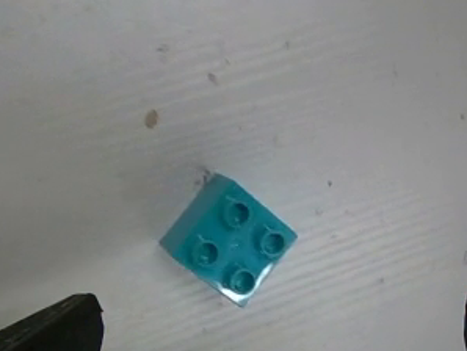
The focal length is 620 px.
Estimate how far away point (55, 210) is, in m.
0.194
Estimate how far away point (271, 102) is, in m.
0.214
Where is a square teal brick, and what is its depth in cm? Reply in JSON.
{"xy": [226, 238], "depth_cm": 19.7}
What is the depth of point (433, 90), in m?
0.238
